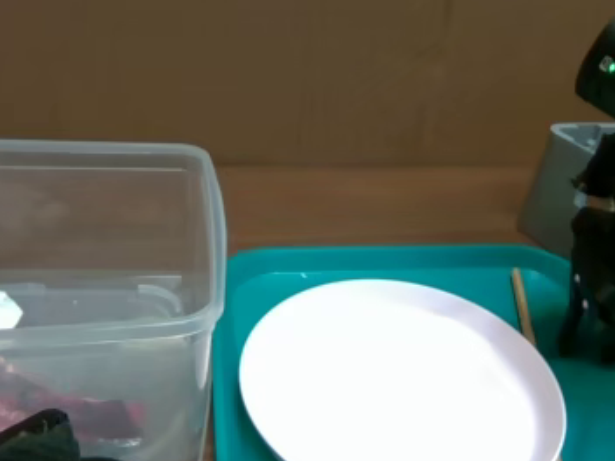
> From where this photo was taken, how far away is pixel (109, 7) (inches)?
20.5
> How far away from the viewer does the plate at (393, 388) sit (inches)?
13.2
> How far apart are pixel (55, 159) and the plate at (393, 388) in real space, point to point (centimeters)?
24.6
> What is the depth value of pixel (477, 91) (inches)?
25.0
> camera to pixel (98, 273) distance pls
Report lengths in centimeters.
40.1
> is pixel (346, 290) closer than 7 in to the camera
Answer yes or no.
No
